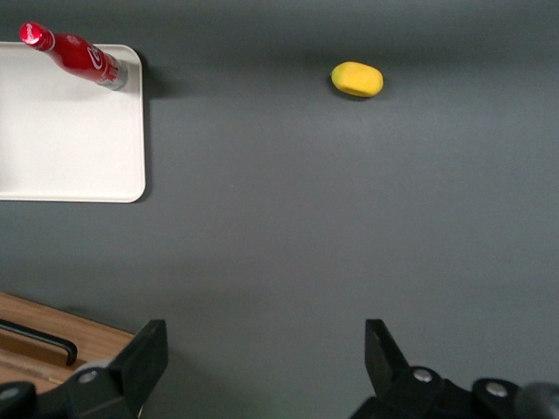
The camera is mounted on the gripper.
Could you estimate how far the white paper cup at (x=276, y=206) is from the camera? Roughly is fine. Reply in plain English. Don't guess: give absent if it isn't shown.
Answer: absent
Which has the larger distance to the camera, the spot at pixel (x=402, y=362) or the tray at (x=61, y=148)? Reply in plain English. Don't guess: give absent if it isn't shown.
Answer: The tray at (x=61, y=148) is the more distant one.
